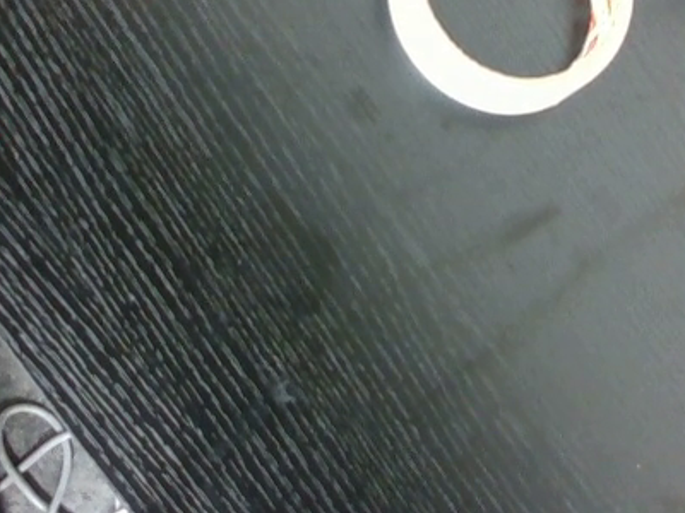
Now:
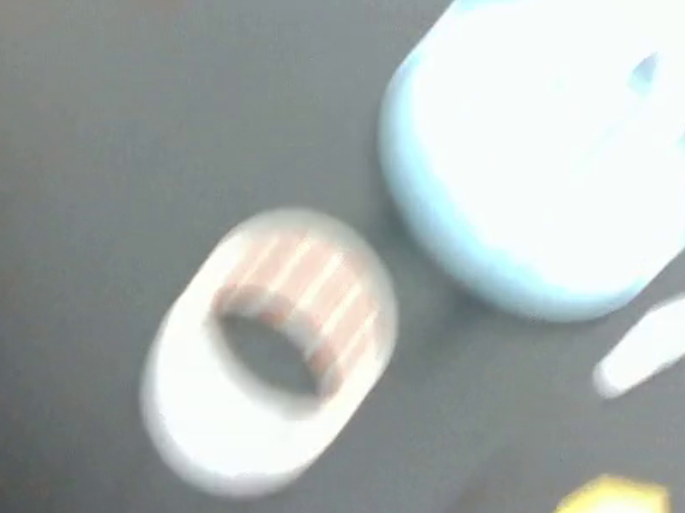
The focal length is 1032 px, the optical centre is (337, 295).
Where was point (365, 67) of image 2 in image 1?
out of view
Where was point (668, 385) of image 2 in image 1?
out of view
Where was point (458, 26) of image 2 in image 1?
out of view
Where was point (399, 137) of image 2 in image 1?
out of view
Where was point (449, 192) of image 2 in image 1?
out of view
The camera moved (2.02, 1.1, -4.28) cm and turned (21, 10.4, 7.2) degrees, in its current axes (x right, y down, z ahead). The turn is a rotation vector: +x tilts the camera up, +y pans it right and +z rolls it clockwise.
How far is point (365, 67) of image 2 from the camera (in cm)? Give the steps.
In image 1: out of view, so can't triangulate
Depth by eye ≈ 60.9 cm
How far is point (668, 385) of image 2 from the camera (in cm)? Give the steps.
In image 1: out of view, so can't triangulate
Depth by eye ≈ 59.1 cm
